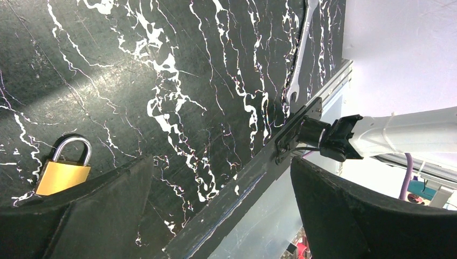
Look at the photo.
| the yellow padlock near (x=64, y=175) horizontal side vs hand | left |
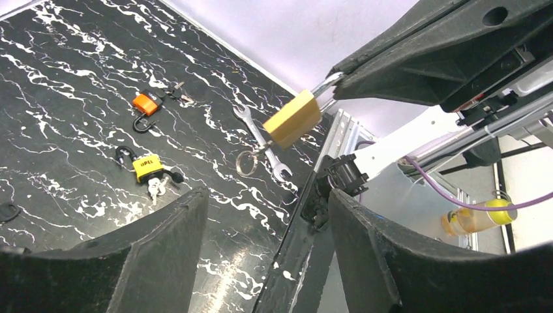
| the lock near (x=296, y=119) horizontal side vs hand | right |
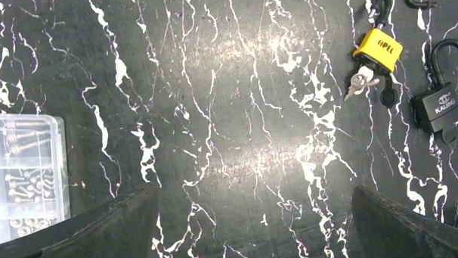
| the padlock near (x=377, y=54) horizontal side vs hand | right |
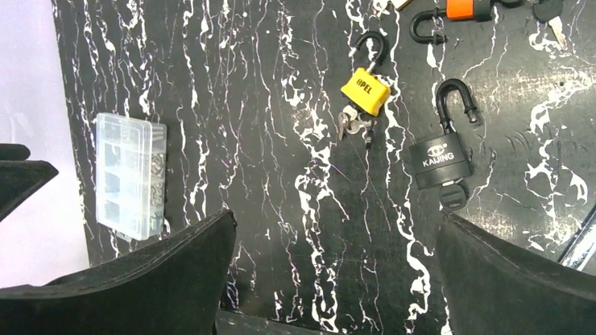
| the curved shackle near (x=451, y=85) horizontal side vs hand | right |
